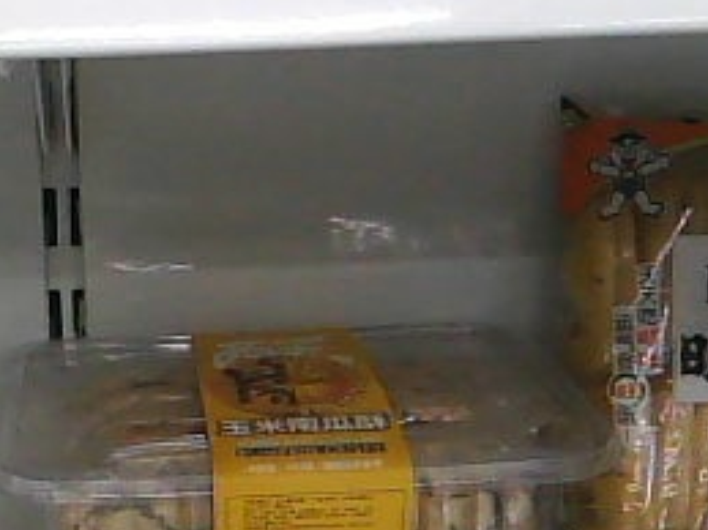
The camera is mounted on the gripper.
The depth of pixel [444, 433] is 52.2 cm.
Looking through the camera, pixel [271, 178] is about 62.4 cm away.
The scene depth at pixel [662, 293] is 59.6 cm.
Pixel [695, 416] sits 59.5 cm from the camera.
Pixel [444, 433] lies at a distance from pixel [271, 178] of about 16.2 cm.
From the viewpoint of this photo, pixel [416, 181] is 63.5 cm away.
The estimated depth of pixel [474, 208] from the camera is 64.3 cm.
From where the picture was taken, pixel [610, 301] is about 59.8 cm away.
